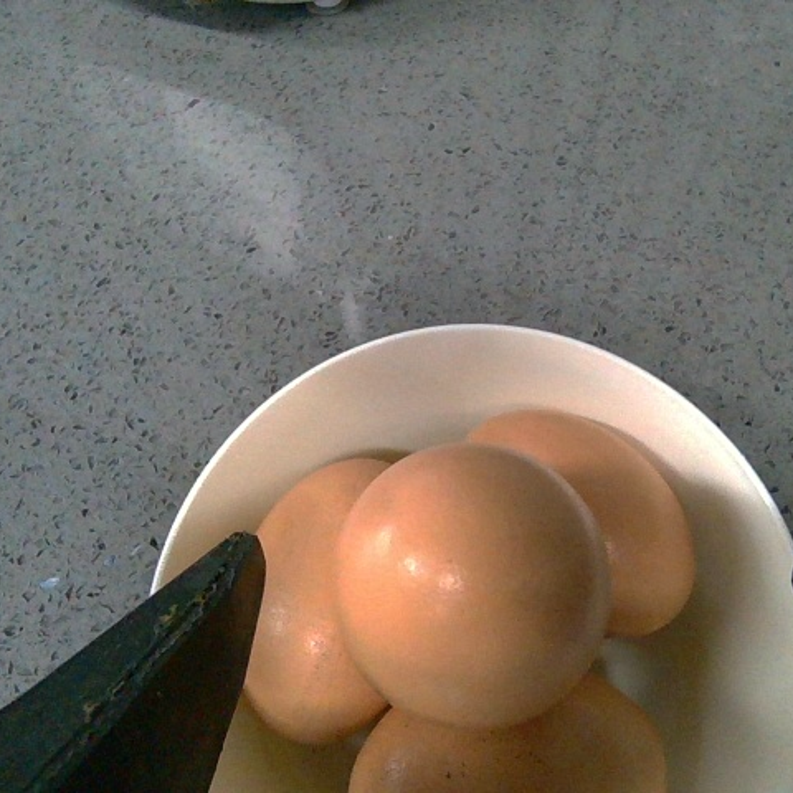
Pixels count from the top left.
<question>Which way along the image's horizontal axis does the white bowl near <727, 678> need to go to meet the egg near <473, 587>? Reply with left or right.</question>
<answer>left</answer>
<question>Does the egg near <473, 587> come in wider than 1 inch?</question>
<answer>yes</answer>
